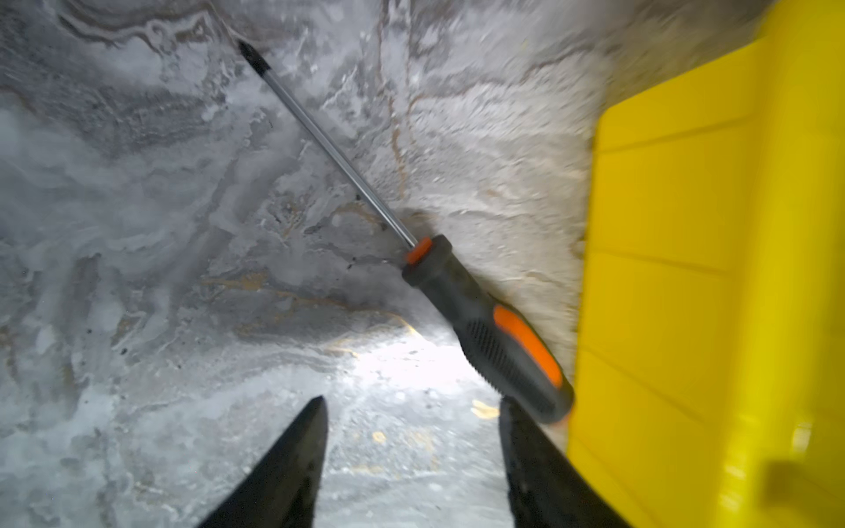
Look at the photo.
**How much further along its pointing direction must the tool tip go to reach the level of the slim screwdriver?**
Estimated 3.5cm.

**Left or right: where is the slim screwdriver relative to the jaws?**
Right!

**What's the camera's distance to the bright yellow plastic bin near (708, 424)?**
The bright yellow plastic bin sits about 9.2cm away.

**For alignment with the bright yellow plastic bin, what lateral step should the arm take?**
About 9.2cm right, I think.

